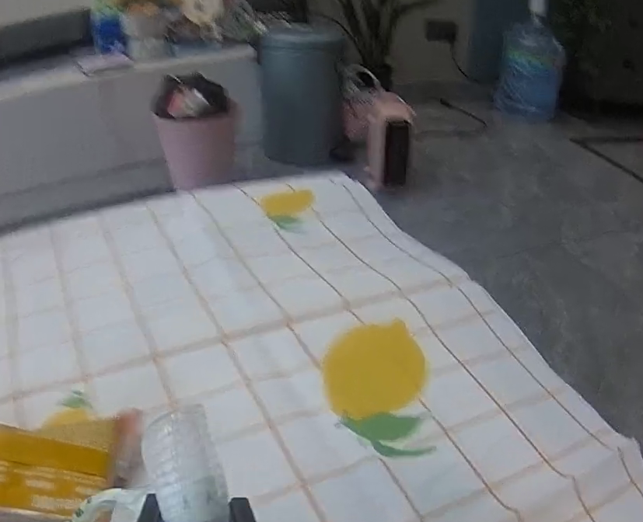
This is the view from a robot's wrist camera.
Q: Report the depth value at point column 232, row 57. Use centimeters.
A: 162 centimeters.
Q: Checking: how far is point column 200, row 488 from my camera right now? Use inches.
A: 5 inches.
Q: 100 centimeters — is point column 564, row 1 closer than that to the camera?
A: No.
